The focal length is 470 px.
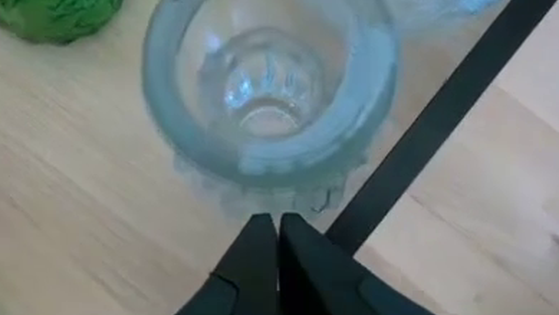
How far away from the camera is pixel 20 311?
31.1 cm

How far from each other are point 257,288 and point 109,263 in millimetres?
279

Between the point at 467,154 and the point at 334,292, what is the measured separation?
286 millimetres

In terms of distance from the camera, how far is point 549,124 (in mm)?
333

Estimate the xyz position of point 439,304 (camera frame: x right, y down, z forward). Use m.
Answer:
(0.106, 0.098, 0.322)

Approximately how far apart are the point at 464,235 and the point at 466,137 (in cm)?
6.7

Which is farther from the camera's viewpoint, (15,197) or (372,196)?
(15,197)

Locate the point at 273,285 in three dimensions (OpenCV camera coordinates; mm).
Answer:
(-1, 19, 70)

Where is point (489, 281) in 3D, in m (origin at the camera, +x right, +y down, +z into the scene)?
(0.139, 0.083, 0.324)

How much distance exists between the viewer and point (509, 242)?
326 millimetres

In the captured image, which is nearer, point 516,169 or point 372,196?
point 372,196

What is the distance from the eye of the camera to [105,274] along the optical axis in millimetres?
315

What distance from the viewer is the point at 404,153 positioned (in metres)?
0.15

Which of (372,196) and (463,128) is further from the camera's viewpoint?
(463,128)

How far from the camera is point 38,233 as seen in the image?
31.5 cm

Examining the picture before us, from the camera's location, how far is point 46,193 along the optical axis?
0.32 metres

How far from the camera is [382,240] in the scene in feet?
1.06

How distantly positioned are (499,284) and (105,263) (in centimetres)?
26.8

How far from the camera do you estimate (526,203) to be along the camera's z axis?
12.93 inches

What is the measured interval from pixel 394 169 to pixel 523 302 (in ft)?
0.77
